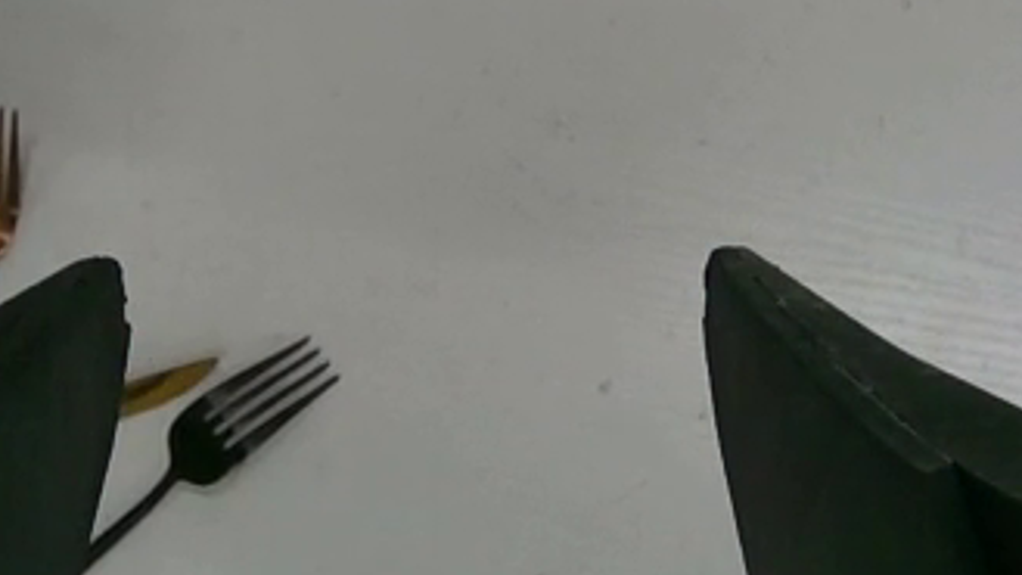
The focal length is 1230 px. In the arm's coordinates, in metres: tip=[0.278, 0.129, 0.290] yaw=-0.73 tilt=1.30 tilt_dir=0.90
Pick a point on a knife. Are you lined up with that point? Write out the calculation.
Knife: pixel (172, 383)
Spot straight below the gripper: (616, 517)
Gap right in the image ≈ -0.153 m
Gap up in the image ≈ 0.050 m
Image right, in the arm's axes = (cos(yaw), sin(yaw)) = (cos(-0.73), sin(-0.73)) = (0.745, -0.667)
Image up, in the arm's axes = (-sin(yaw), cos(yaw)) = (0.667, 0.745)
Move = gap right * image right + gap up * image up = -0.153 * (0.745, -0.667) + 0.050 * (0.667, 0.745) = (-0.081, 0.139) m
New position = tip + move = (0.278, 0.129) + (-0.081, 0.139) = (0.197, 0.268) m
Distance to move = sqrt((-0.081)^2 + 0.139^2) = 0.161 m
Lined up (within 0.02 m)? 0.161 >= 0.02, so no
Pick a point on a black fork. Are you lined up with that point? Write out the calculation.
Black fork: pixel (240, 414)
Spot straight below the gripper: (616, 517)
Gap right in the image ≈ -0.123 m
Gap up in the image ≈ 0.036 m
Image right, in the arm's axes = (cos(yaw), sin(yaw)) = (cos(-0.73), sin(-0.73)) = (0.745, -0.667)
Image up, in the arm's axes = (-sin(yaw), cos(yaw)) = (0.667, 0.745)
Move = gap right * image right + gap up * image up = -0.123 * (0.745, -0.667) + 0.036 * (0.667, 0.745) = (-0.068, 0.109) m
New position = tip + move = (0.278, 0.129) + (-0.068, 0.109) = (0.210, 0.238) m
Distance to move = sqrt((-0.068)^2 + 0.109^2) = 0.128 m
Lined up (within 0.02 m)? 0.128 >= 0.02, so no
